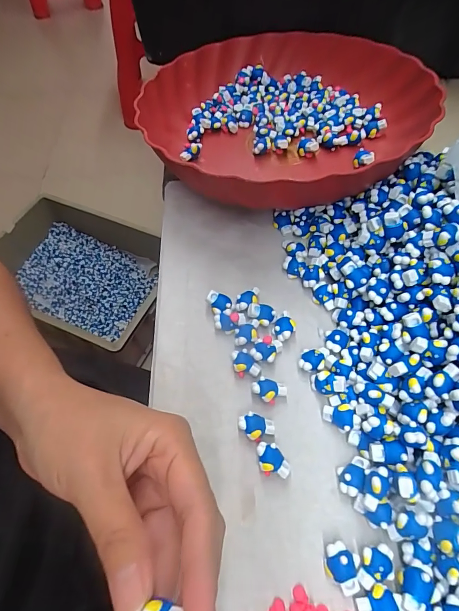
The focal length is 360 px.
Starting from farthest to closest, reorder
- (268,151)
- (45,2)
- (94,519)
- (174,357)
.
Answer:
(45,2) → (268,151) → (174,357) → (94,519)

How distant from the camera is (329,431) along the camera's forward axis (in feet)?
0.73

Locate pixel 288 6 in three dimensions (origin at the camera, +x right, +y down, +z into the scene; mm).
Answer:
(57, -290, 349)

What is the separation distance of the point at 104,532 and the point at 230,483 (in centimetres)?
8.7

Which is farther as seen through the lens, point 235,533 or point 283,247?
point 283,247

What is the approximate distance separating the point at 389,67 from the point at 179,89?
20.2 centimetres

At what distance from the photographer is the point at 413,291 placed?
22.6 cm

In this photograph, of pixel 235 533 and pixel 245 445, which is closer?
pixel 235 533

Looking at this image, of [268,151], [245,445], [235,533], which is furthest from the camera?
[268,151]

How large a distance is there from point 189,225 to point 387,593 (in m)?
0.27

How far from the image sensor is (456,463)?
184 millimetres

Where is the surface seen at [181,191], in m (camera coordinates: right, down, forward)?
(-0.043, -0.102, 0.323)

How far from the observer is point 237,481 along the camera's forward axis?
210 mm

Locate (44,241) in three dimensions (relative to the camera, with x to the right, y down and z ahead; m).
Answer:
(-0.599, -0.209, 1.174)

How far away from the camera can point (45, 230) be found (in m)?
1.20

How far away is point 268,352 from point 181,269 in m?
0.10

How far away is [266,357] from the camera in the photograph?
9.44 inches

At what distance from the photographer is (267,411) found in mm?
228

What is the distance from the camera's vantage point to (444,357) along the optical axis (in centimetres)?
20.1

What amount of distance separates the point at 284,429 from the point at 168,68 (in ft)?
1.11

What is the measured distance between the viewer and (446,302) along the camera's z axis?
0.21 m

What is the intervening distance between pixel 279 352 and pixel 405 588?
0.14 metres
